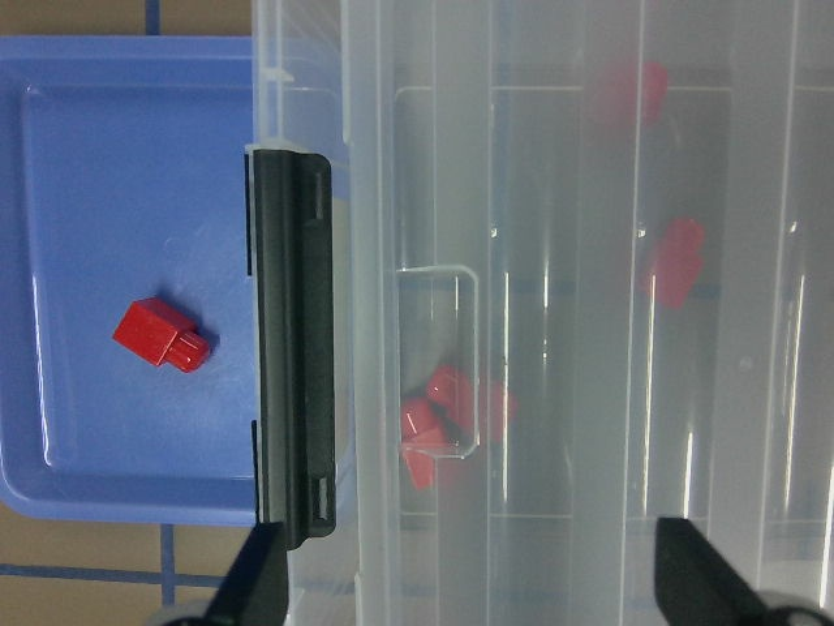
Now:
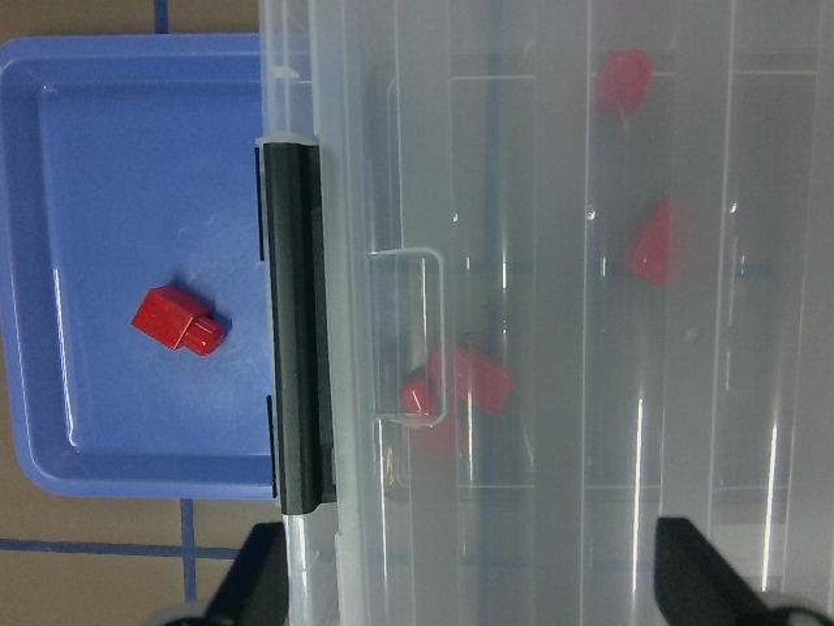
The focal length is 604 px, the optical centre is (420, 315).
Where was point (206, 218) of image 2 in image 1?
[194, 228]
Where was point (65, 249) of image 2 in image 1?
[46, 258]
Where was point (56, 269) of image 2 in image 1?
[35, 278]
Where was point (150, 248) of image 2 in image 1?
[135, 258]
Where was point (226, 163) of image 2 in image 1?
[216, 171]
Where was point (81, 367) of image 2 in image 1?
[59, 381]
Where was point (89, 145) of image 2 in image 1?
[73, 149]
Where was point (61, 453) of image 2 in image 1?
[36, 472]
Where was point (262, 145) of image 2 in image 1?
[252, 152]
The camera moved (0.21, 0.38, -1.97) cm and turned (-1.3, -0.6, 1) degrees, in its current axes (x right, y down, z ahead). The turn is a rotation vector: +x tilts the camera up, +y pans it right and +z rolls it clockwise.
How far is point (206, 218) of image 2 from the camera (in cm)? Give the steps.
Match in image 1: (194, 228)
Lens distortion: small
Corrected for the turn = (194, 228) rotated by (1.3, 0.6, -1) degrees = (199, 218)
Disparity in x = 199 − 206 = -7 px, too small to triangulate
Estimated depth ≈ 44.3 cm
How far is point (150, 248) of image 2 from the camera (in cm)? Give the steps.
Match in image 1: (135, 258)
Lens distortion: small
Corrected for the turn = (135, 258) rotated by (1.3, 0.6, -1) degrees = (141, 249)
Disparity in x = 141 − 150 = -9 px, too small to triangulate
Estimated depth ≈ 44.9 cm
